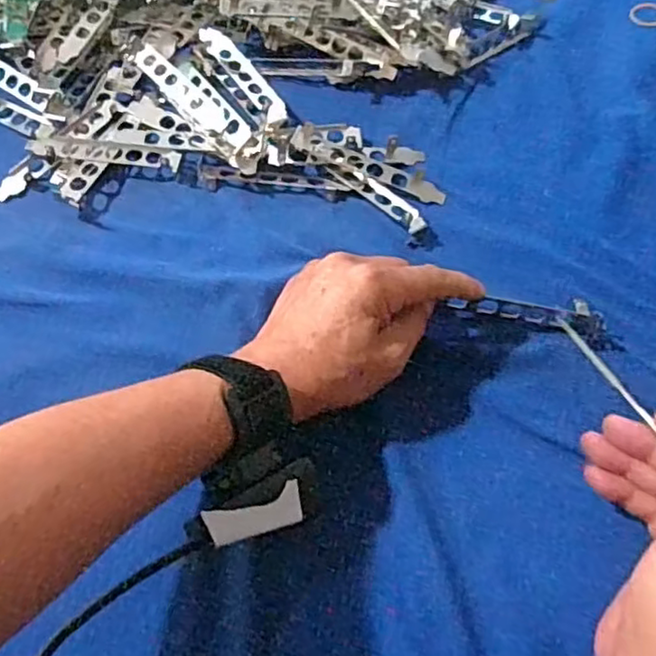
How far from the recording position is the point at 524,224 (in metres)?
0.487

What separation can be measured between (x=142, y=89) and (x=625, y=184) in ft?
1.242

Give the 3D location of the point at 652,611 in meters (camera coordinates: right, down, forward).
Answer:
(0.132, 0.114, 0.317)

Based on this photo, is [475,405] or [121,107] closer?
[475,405]

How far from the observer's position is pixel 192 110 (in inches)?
19.26

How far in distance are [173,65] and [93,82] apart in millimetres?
68

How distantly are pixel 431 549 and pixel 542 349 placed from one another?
14.1cm

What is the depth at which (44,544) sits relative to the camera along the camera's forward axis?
0.806 ft

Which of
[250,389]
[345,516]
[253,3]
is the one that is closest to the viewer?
[250,389]

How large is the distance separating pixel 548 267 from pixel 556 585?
0.198 metres

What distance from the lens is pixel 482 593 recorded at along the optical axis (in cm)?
37.9

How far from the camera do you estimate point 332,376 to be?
36.6cm

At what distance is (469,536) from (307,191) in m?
0.246

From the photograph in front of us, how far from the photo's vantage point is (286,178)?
483 mm

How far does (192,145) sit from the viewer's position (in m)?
0.482

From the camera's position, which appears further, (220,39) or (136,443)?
(220,39)

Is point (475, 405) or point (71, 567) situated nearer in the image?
point (71, 567)

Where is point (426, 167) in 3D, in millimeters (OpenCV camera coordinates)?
(72, -123, 496)

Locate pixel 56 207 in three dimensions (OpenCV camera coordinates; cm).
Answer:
(-20.2, -8.9, 46.2)

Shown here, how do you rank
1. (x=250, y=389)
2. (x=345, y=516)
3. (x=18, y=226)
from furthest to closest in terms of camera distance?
(x=18, y=226) → (x=345, y=516) → (x=250, y=389)

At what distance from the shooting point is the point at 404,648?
369 mm

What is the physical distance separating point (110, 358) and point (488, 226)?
0.911 feet

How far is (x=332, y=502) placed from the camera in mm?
389
